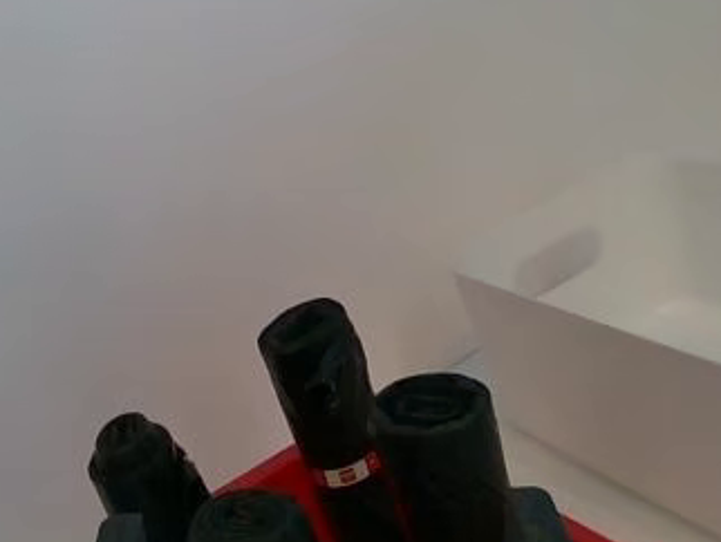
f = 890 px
how far apart the spot at (97, 86) and the spot at (686, 263)
(in m) Reply in plain English.
=> Roughly 0.41 m.
How far off is the spot at (39, 469) from whoever took this picture in m? Reply in plain English.
=> Its depth is about 0.51 m.
The spot at (686, 263) and the spot at (97, 86): which is further from the camera? Reply in plain English.
=> The more distant is the spot at (686, 263).
How far does the spot at (525, 352) lie from the point of view of this shot in m? Reply in plain English.
=> 0.51 m from the camera.
What depth would a depth sensor at the camera report for the spot at (274, 225) in m? Reply in plain English.
=> Looks like 0.56 m.
